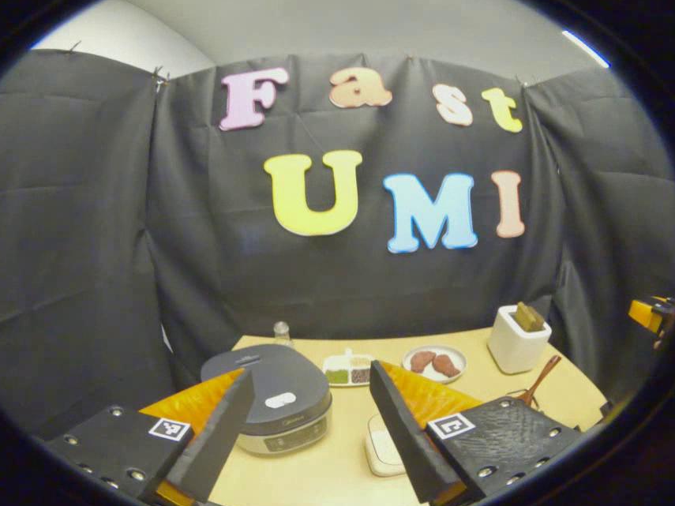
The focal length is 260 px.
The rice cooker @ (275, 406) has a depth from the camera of 36.7 cm.
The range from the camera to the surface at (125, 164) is 70.8 cm.
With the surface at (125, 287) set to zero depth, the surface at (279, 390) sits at -29.4 cm.
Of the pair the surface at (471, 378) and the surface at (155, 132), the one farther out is the surface at (155, 132).
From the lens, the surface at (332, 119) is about 88.3 cm away.
